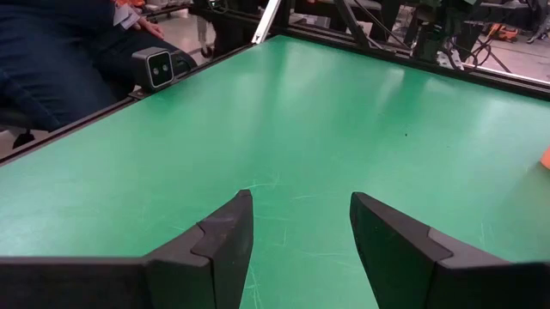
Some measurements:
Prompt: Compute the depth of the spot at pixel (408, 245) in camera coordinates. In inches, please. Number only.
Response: 2.6

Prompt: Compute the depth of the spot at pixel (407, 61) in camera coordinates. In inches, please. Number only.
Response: 26.4

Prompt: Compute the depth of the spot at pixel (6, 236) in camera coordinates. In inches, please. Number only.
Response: 8.3

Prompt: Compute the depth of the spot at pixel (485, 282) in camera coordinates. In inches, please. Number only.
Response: 1.8

